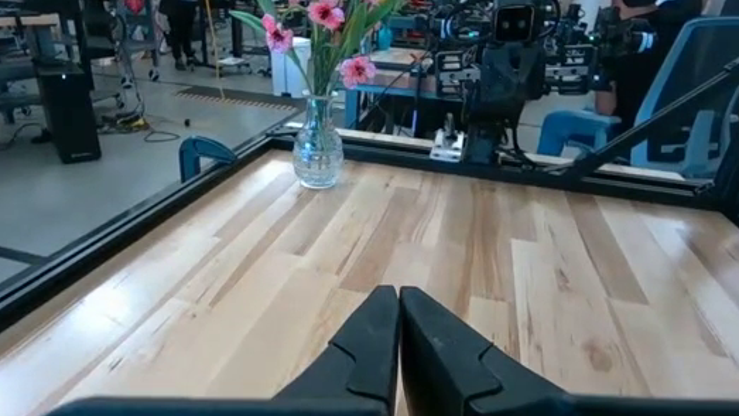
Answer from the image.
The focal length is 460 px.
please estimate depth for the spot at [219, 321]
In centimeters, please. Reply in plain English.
Looking through the camera, the spot at [219, 321] is about 38.5 cm away.

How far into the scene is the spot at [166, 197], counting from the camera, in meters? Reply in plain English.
The spot at [166, 197] appears at a camera distance of 0.574 m.

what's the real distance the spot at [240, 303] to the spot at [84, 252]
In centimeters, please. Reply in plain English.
A string stretched from the spot at [240, 303] to the spot at [84, 252] would measure 17.3 cm.

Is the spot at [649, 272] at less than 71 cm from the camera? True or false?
true

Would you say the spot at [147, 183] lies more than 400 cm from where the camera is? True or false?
false

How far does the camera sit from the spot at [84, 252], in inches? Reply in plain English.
Seen from the camera, the spot at [84, 252] lies at a depth of 17.4 in.

